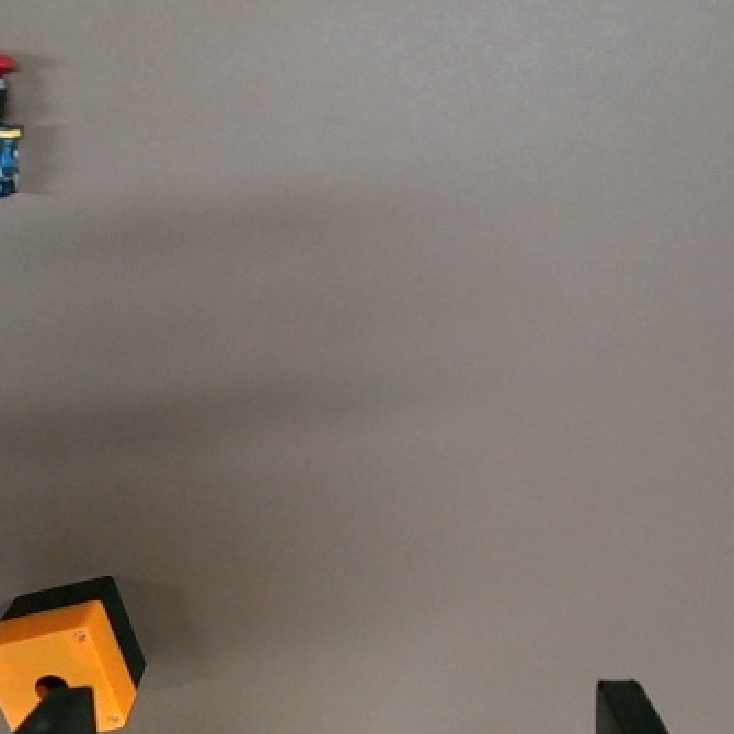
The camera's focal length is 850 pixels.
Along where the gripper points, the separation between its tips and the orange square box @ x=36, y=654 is 14 inches.
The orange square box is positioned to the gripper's left.
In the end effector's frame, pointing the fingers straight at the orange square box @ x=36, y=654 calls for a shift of 8 inches to the left and 6 inches down.
